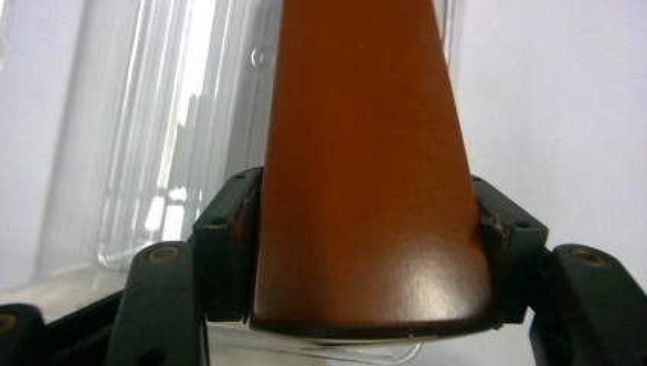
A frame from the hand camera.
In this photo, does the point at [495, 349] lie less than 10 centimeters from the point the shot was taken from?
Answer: No.
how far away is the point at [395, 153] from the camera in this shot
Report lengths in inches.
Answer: 3.5 inches.
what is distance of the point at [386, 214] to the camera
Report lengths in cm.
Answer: 8.2 centimeters.
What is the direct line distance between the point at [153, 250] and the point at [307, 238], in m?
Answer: 0.034 meters.
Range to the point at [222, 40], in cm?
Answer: 19.3 centimeters.
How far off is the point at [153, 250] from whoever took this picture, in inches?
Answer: 2.8 inches.
